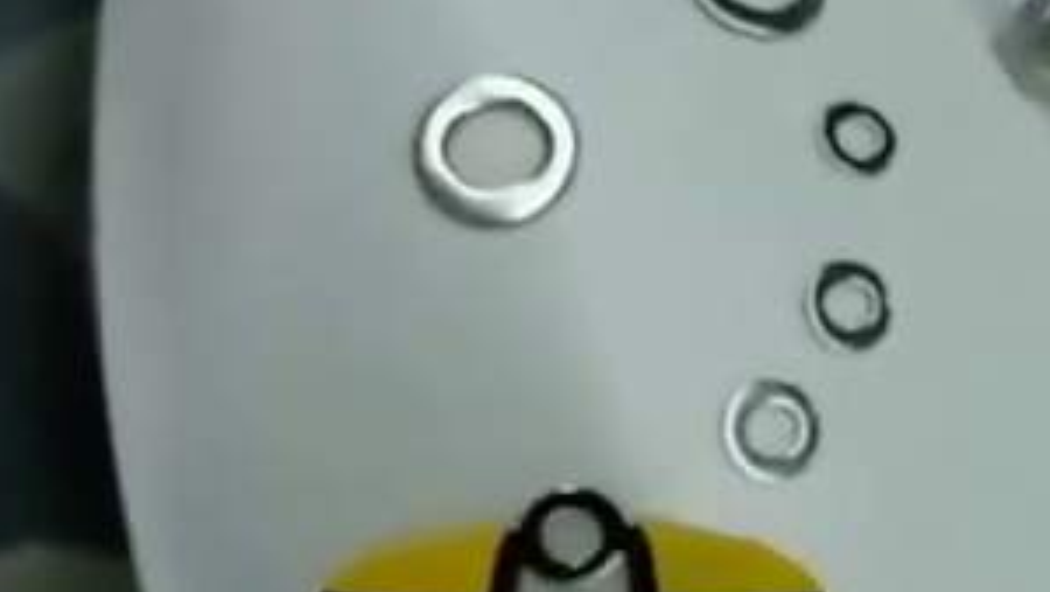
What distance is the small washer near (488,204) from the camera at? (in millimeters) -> 156 mm
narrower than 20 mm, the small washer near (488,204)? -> nope
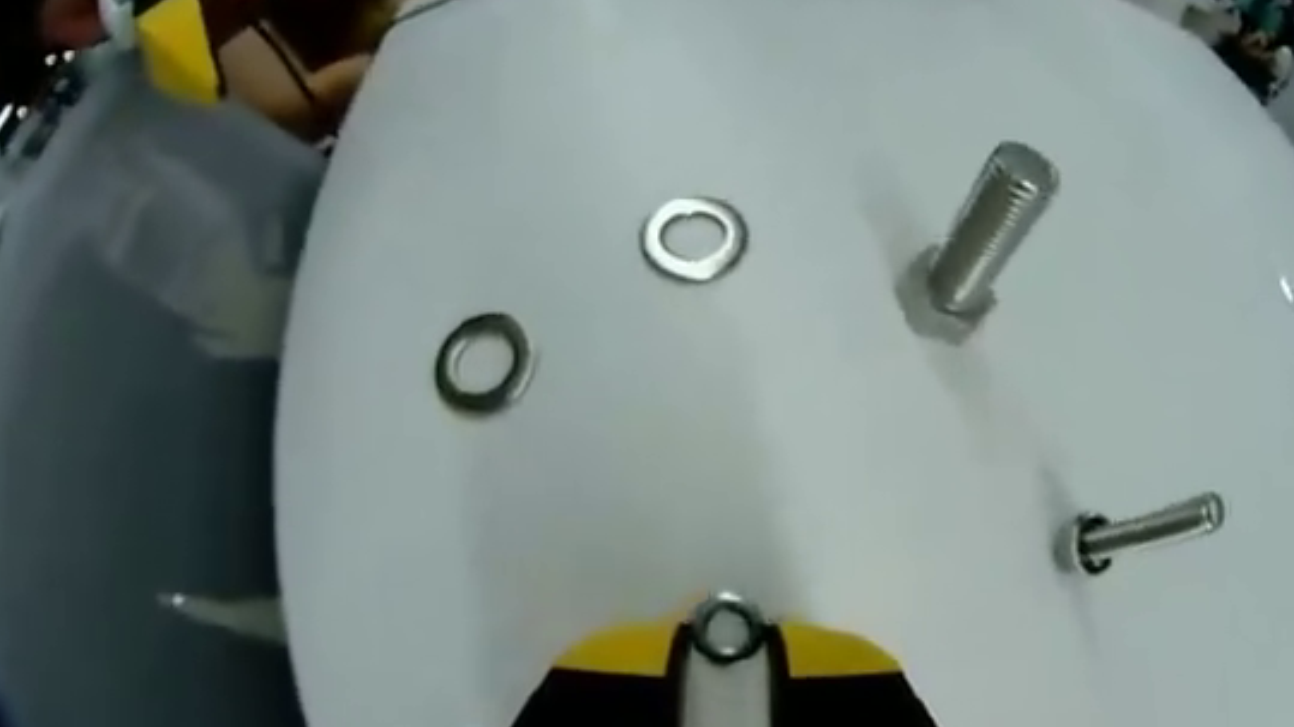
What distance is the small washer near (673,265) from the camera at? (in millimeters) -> 163 mm
